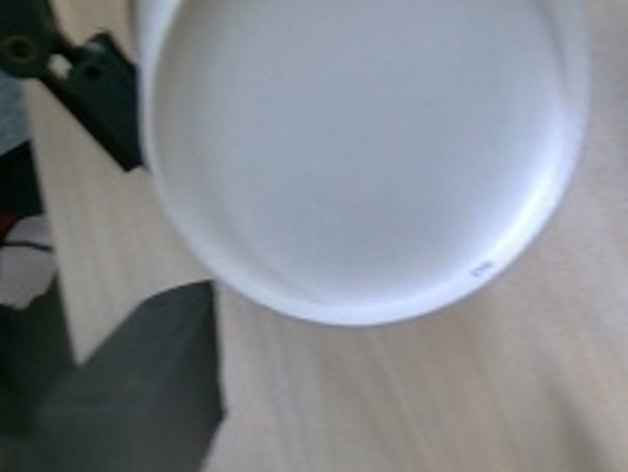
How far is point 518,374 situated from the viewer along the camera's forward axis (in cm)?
15.3

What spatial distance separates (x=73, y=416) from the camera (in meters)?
0.065

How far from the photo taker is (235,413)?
0.573 feet

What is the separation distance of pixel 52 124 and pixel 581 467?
0.194 metres

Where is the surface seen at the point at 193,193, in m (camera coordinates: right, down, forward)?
(-0.015, -0.005, 0.083)

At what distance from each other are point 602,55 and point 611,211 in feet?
0.146

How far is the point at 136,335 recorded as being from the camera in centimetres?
8.2

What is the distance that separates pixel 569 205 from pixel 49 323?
23.4 centimetres

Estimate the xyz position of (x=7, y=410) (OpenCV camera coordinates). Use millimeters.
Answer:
(-124, 72, 274)

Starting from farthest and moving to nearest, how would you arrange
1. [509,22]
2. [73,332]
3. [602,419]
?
[73,332]
[602,419]
[509,22]

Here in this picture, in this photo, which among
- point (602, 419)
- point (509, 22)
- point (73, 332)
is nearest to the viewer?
point (509, 22)

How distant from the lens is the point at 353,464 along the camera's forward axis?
0.525 ft

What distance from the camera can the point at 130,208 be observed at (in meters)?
0.207

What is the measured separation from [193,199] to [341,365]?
9.7 centimetres

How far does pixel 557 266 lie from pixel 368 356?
0.053 meters

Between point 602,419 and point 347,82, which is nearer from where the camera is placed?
point 347,82

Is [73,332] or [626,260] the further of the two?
[73,332]

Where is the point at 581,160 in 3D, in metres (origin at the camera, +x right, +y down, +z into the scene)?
(0.069, -0.019, 0.164)

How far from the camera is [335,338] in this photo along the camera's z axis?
172 millimetres

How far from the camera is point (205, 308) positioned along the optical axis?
0.089 meters

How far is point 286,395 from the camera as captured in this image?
171 millimetres

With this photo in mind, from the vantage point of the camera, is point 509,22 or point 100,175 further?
point 100,175

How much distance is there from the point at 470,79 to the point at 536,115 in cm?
1.0
